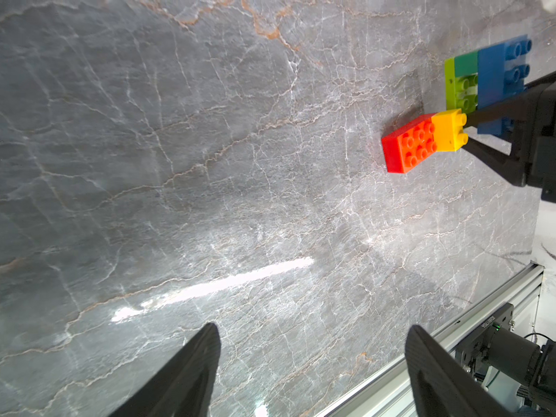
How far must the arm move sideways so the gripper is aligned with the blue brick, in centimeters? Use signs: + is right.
14.6

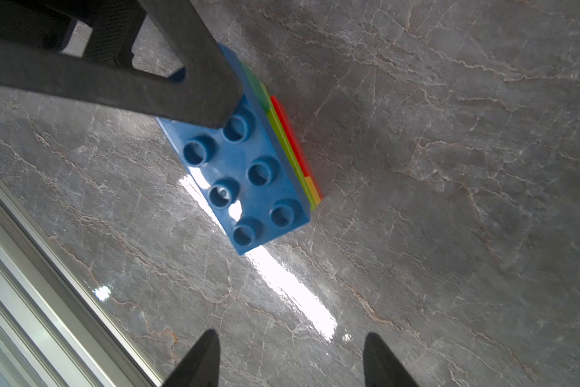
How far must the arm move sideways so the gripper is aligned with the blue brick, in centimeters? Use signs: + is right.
-1.9

